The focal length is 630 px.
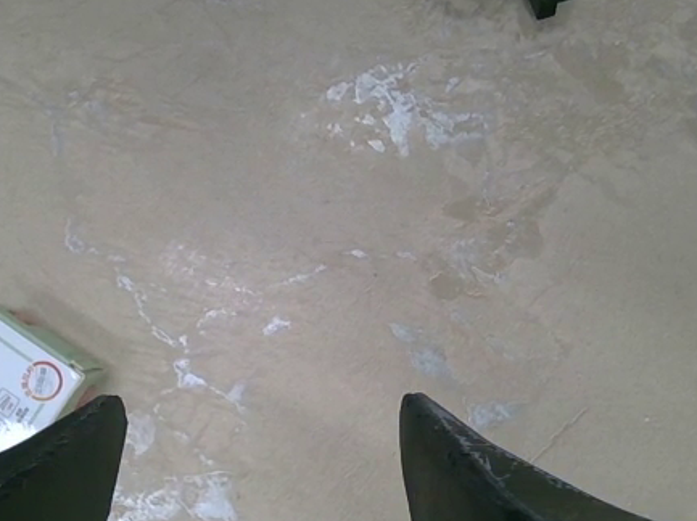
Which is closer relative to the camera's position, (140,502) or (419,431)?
(419,431)

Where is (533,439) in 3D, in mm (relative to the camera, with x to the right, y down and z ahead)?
(85, 83, 293)

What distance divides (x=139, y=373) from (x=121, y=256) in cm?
5.8

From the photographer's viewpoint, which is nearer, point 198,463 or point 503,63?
point 198,463

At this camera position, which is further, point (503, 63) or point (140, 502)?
point (503, 63)

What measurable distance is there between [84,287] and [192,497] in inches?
4.49

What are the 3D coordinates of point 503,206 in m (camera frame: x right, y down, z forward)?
(0.072, -0.025, 0.305)

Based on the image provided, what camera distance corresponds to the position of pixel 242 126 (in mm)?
306

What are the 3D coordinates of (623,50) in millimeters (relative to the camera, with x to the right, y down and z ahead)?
(130, -99, 316)

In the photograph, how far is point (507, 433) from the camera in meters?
0.29

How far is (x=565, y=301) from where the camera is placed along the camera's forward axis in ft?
0.99

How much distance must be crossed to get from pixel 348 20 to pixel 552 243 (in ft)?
0.48

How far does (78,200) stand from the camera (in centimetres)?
30.0

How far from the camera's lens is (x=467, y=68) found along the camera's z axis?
312 mm

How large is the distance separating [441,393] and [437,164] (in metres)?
0.11

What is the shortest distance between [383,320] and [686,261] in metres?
0.14

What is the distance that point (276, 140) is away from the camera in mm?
306

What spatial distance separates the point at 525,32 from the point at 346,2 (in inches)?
3.44

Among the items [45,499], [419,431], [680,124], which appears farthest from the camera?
[680,124]

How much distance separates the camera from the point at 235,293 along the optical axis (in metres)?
0.30

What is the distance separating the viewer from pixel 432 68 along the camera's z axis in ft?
1.02

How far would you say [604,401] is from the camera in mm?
296

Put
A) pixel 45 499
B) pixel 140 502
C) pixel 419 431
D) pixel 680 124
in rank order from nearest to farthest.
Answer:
pixel 45 499
pixel 419 431
pixel 140 502
pixel 680 124
